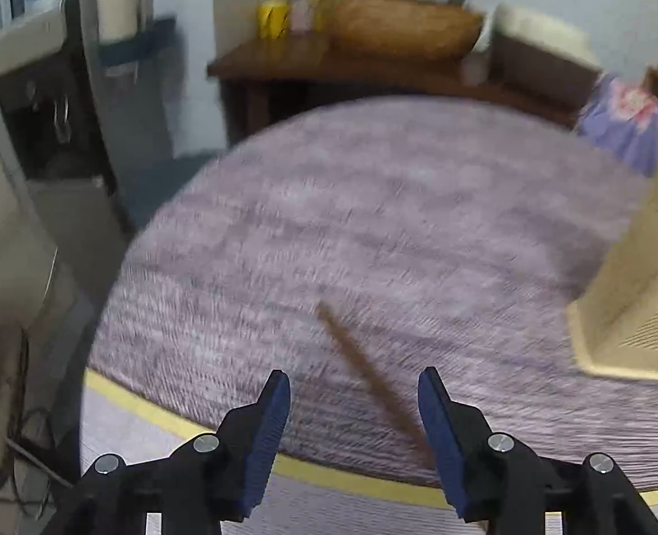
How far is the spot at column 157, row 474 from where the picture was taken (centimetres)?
roughly 6.5 centimetres
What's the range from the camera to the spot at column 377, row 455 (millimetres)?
roughly 158 millimetres
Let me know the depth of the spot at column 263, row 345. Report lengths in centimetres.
roughly 19.9 centimetres
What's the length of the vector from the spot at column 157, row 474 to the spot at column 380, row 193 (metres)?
roughly 0.271 metres
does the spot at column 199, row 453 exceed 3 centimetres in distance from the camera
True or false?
true
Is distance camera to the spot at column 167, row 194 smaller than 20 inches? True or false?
false
